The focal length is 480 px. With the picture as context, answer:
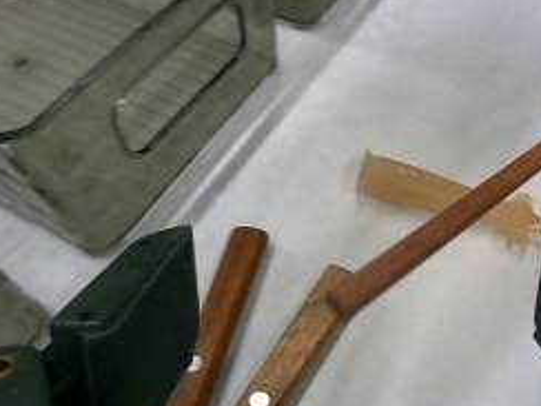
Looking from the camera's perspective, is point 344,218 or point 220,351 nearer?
point 220,351

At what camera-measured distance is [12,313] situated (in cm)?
18.0

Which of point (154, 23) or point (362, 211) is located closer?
point (154, 23)

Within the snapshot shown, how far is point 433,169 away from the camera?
0.229 metres

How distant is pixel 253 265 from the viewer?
0.648 ft

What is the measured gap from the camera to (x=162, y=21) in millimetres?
185

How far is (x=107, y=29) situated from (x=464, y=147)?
223 mm

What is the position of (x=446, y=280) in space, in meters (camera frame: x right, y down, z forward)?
(0.074, 0.033, 0.195)

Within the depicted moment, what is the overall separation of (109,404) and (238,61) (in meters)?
0.197

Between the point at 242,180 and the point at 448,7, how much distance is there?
0.186m

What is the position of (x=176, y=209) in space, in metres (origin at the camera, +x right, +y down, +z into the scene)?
(-0.042, 0.003, 0.228)

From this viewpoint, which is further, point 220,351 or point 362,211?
point 362,211

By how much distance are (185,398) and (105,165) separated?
91mm

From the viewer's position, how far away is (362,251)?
20.6 centimetres

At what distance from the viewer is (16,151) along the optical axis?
161 mm

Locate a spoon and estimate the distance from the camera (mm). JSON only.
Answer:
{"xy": [511, 214], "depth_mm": 200}

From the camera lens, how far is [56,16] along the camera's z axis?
321 mm

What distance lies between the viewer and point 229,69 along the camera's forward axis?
0.773ft
